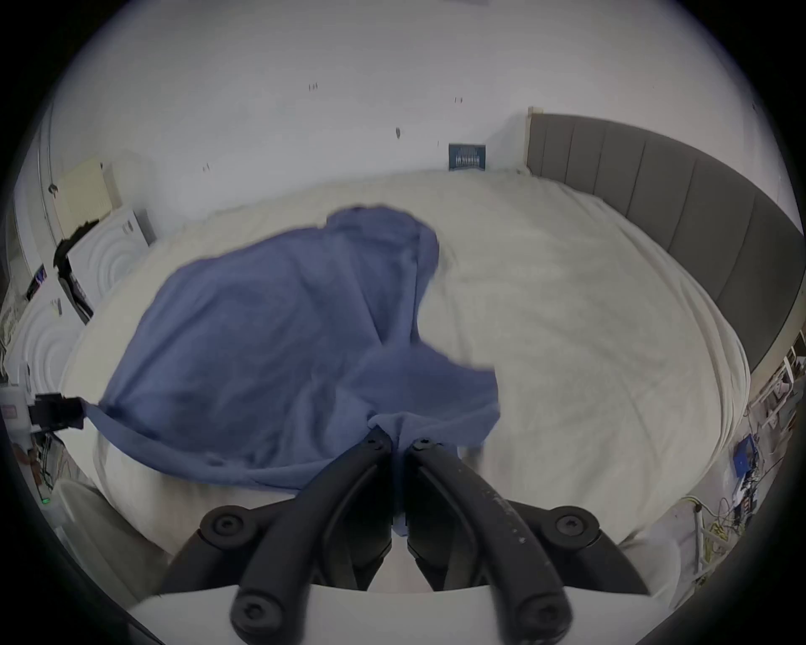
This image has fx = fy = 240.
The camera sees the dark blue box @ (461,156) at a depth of 0.90 meters.
